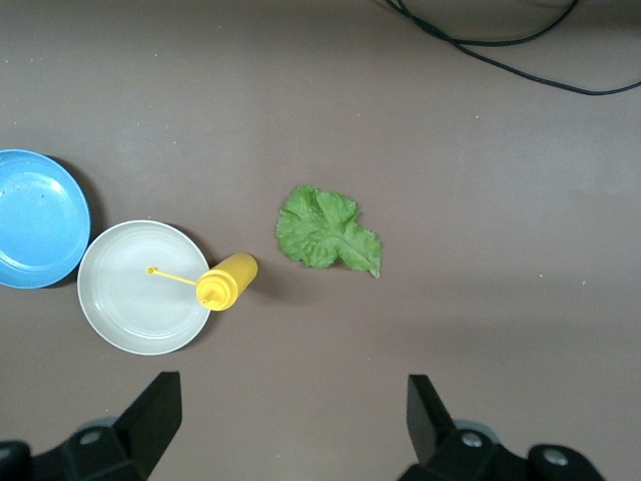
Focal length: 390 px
Estimate depth: the leaf at (318,230).
0.552 m.
Would you mind estimating how wide the leaf at (318,230) is?
0.142 m.
Measure how far the leaf at (318,230) and the blue plate at (45,220) are from each other.
0.399 m.
